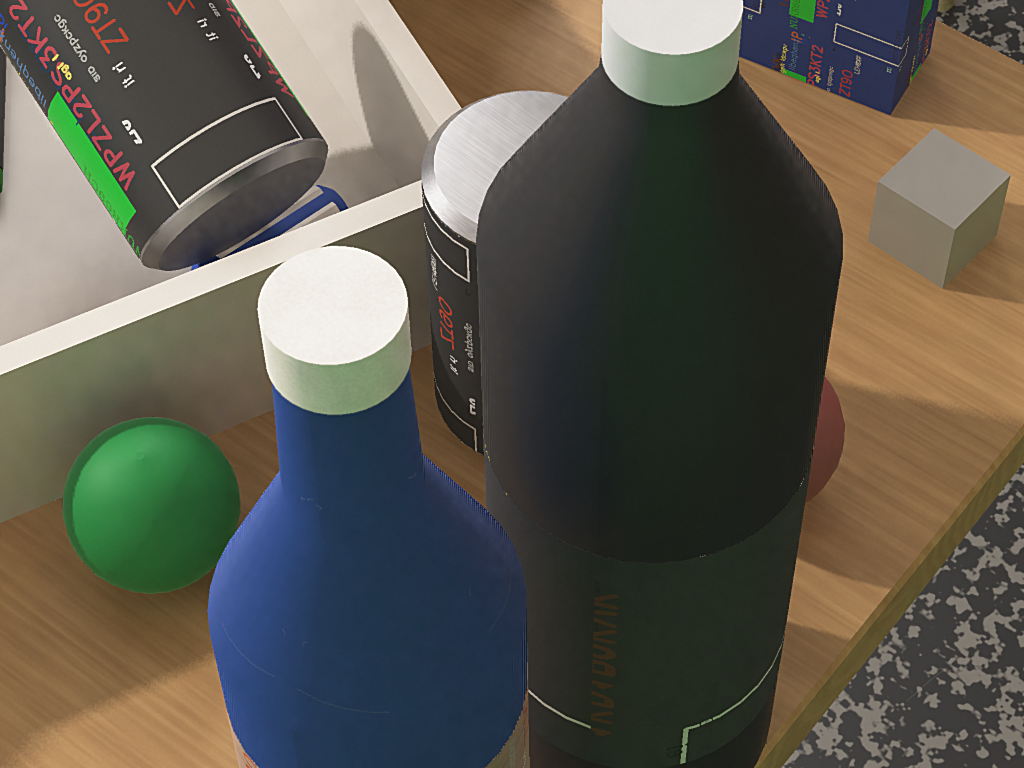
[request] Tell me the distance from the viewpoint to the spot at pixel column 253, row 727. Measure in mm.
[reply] 576 millimetres
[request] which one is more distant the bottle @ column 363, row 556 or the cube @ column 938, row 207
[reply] the cube
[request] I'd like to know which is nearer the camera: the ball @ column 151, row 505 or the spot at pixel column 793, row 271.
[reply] the spot at pixel column 793, row 271
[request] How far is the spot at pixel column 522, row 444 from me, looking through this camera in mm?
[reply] 606 millimetres
